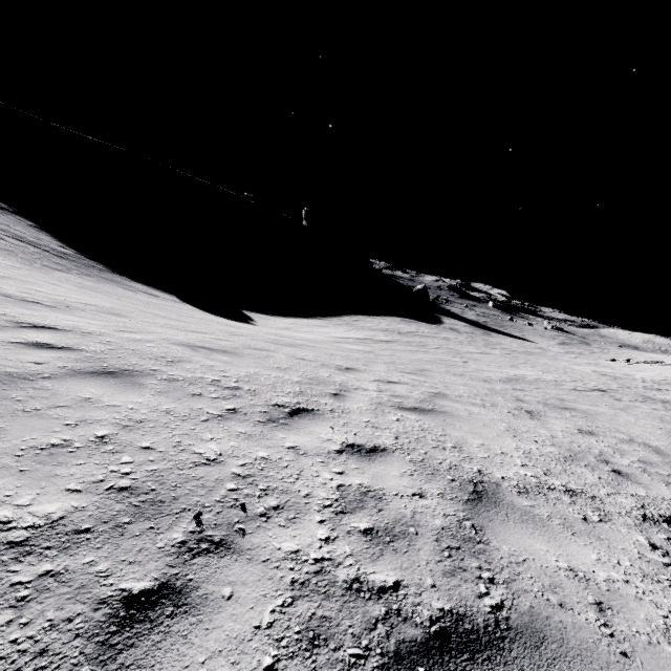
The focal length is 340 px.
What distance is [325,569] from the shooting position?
6.00 ft

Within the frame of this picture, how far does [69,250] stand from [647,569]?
3483 cm

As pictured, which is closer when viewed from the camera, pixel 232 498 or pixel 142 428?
pixel 232 498

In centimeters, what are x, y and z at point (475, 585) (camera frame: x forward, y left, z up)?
(198, -82, -147)

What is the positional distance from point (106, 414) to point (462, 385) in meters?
8.55

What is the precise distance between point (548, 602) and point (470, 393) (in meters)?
6.59

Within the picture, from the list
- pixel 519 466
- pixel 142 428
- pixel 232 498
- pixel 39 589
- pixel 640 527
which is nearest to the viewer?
pixel 39 589

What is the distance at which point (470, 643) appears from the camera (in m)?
1.60

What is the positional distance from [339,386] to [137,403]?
11.4 feet

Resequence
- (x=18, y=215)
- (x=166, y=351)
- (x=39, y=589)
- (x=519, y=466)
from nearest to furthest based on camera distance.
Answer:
(x=39, y=589) < (x=519, y=466) < (x=166, y=351) < (x=18, y=215)

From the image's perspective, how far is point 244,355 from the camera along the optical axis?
661cm

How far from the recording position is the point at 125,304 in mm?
11938

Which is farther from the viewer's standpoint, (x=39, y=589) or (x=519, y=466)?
(x=519, y=466)

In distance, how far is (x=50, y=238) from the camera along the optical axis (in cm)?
2727

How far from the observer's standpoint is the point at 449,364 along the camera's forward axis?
15.1 meters

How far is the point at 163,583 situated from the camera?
153 centimetres

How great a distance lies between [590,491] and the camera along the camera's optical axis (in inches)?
150

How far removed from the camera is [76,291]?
11594mm

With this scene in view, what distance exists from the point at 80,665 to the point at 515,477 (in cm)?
385

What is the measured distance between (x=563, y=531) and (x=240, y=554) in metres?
2.68

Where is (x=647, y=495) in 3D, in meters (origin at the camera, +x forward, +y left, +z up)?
(4.10, -3.81, -1.95)

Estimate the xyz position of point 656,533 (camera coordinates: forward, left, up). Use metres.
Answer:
(3.18, -3.05, -1.88)

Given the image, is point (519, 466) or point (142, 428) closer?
point (142, 428)
